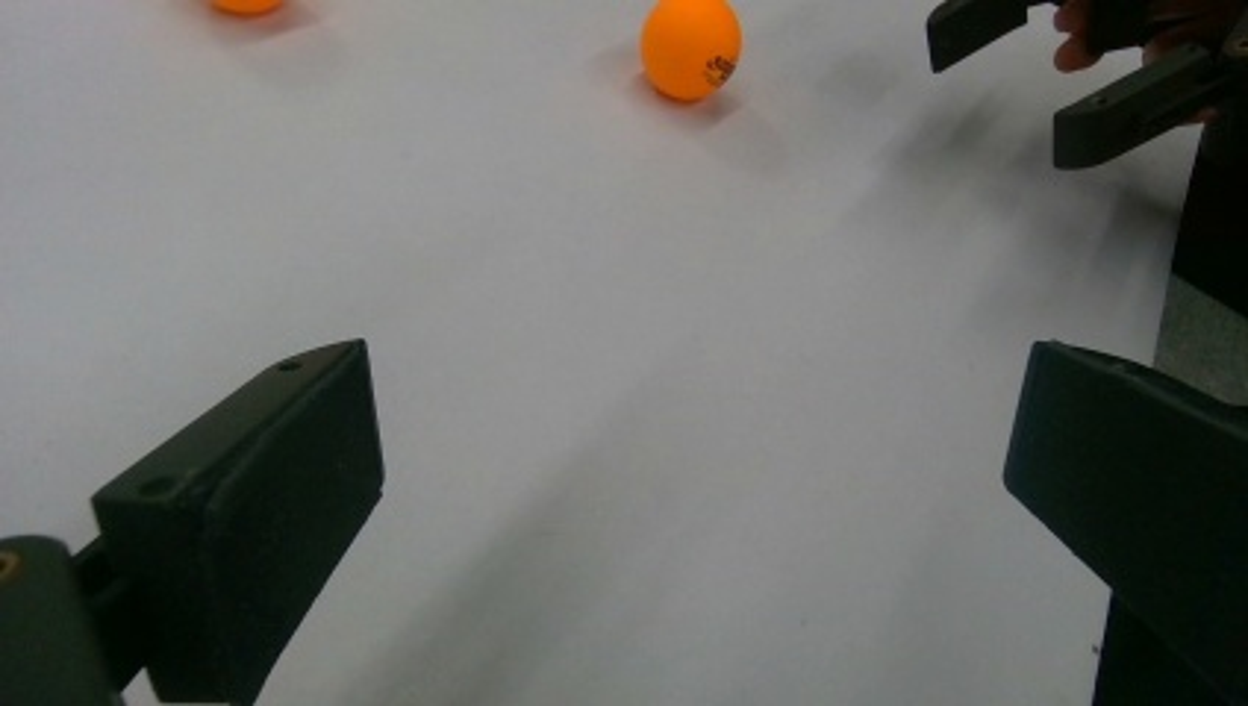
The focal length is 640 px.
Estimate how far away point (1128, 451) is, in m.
0.07
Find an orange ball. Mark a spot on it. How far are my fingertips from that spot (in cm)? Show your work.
Where the fingertips would meet: pixel (682, 389), depth ≈ 11.2 cm
Orange ball: pixel (690, 33), depth ≈ 23.7 cm
Forward = object depth - fingertip depth = 23.7 - 11.2 = 12.5 cm
Right of the fingertips ≈ 1.5 cm
Down from the fingertips ≈ -12.6 cm
Total distance = sqrt(forward^2 + right^2 + down^2) = sqrt(12.5^2 + 1.5^2 + (-12.6)^2) = 17.8 cm
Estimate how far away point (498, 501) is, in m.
0.15
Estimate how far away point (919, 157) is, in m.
0.28
